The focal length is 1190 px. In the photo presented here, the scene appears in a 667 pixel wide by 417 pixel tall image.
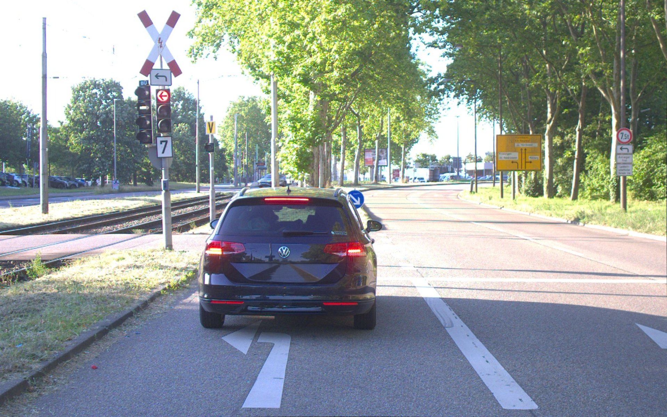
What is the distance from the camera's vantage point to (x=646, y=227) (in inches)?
1407

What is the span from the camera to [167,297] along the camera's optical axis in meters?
15.0

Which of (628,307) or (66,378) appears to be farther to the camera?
(628,307)

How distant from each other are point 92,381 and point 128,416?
1.36 metres

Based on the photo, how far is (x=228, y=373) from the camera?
31.5 ft

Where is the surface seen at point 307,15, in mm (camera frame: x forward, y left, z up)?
(43520, 869, 6846)

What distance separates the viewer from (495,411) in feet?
26.4

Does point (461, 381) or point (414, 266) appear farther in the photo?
point (414, 266)

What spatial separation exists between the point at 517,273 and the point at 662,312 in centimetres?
559

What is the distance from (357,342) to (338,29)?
3000cm

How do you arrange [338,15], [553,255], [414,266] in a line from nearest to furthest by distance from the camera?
[414,266]
[553,255]
[338,15]

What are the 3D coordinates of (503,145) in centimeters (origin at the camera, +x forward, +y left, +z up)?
(7366, -1065, 361)

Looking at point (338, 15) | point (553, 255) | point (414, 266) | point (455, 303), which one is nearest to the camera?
point (455, 303)

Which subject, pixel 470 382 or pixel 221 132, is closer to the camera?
pixel 470 382

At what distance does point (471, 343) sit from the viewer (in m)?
11.4

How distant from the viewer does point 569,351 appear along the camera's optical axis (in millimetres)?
10877

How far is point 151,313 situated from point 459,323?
3465 millimetres

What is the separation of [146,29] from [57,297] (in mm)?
9173

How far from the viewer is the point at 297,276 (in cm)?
1133

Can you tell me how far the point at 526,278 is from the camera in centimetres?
1891

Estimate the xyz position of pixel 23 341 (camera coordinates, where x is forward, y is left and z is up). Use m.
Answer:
(10.39, 2.69, -1.19)

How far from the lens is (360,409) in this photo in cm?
816

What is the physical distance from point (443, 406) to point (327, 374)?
4.76ft
